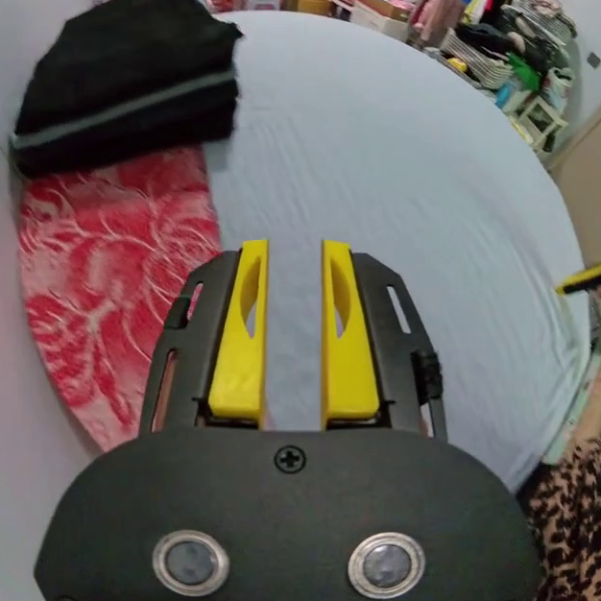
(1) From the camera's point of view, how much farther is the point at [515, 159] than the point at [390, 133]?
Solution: About 110 mm.
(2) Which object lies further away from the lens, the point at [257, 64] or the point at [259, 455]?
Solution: The point at [257, 64].
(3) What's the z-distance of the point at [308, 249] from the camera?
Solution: About 314 mm.
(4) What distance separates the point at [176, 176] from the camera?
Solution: About 301 mm.
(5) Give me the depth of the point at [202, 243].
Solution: About 288 mm.
